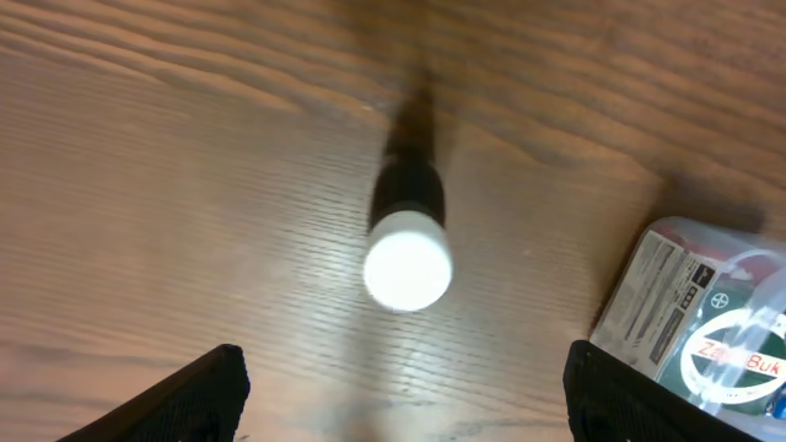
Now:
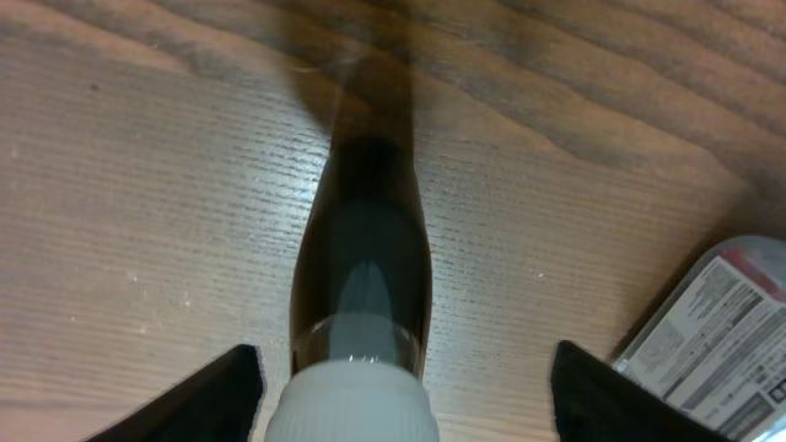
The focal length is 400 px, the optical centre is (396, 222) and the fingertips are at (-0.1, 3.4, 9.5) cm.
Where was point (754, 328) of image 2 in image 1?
[671, 267]
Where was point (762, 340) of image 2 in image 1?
[675, 274]
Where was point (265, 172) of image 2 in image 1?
[340, 174]
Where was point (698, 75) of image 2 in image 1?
[610, 107]
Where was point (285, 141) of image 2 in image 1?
[354, 154]
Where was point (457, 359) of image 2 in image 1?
[471, 326]
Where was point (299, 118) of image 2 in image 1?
[364, 139]
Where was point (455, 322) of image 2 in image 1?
[468, 293]
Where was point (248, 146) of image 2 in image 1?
[331, 157]
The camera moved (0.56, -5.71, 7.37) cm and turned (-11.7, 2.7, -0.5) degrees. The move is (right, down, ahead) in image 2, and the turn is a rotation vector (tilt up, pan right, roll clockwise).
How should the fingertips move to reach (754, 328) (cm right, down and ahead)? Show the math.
Match in image 1: (671, 267)
Lens distortion: small
Without the rotation = (671, 267) rotated by (11.7, -2.7, 0.5) degrees = (643, 187)
Disparity in y = 187 - 328 = -141 px
Pixels from centre = 187 - 222 = -35 px
Depth = (focal length * move down - pixels from centre * move ahead) / disparity = (400 * (-5.71) - (-35) * 7.37) / (-141) = (-2284 - (-257.95)) / (-141) = -2026.05 / (-141) = 14.4 cm
Right of the camera ~ 13.1 cm
Down from the camera ~ 3.9 cm
From the fingertips = (right, down, depth) - fingertips = (13.1, 3.9, 14.4) - (-0.1, 3.4, 9.5) = (13.2, 0.5, 4.9) cm
Is that point where the fingertips would close? no
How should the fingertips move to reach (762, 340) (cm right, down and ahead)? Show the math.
Match in image 1: (675, 274)
Lens distortion: small
Without the rotation = (675, 274) rotated by (11.7, -2.7, 0.5) degrees = (646, 194)
Disparity in y = 194 - 340 = -146 px
Pixels from centre = 194 - 222 = -28 px
Depth = (focal length * move down - pixels from centre * move ahead) / disparity = (400 * (-5.71) - (-28) * 7.37) / (-146) = (-2284 - (-206.36)) / (-146) = -2077.64 / (-146) = 14.2 cm
Right of the camera ~ 13.2 cm
Down from the camera ~ 4.3 cm
From the fingertips = (right, down, depth) - fingertips = (13.2, 4.3, 14.2) - (-0.1, 3.4, 9.5) = (13.3, 0.9, 4.7) cm
Is that point where the fingertips would close? no
